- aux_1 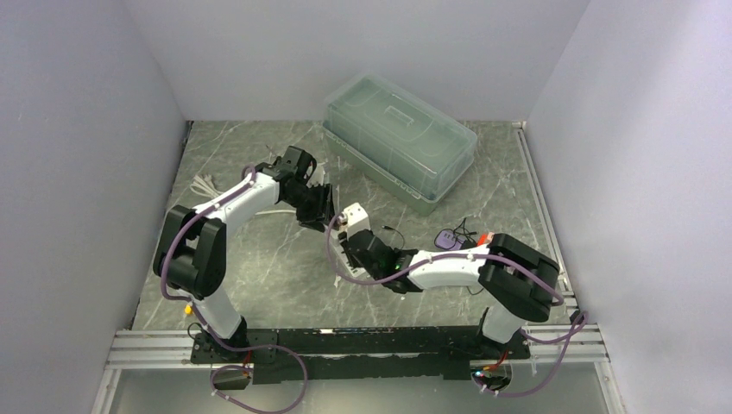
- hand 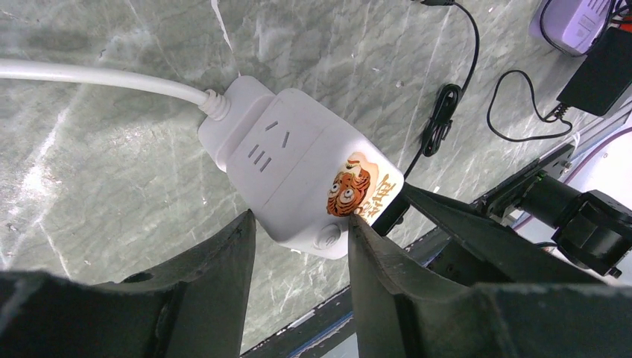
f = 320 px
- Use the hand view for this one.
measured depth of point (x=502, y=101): 33.6 cm
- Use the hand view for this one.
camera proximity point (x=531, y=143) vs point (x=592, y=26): Point (x=592, y=26)
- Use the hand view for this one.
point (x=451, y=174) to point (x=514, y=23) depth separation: 8.2 cm
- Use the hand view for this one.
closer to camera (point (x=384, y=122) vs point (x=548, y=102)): Point (x=384, y=122)
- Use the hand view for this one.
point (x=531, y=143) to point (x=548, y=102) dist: 6.0 cm
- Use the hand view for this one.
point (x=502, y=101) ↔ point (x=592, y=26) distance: 9.0 cm
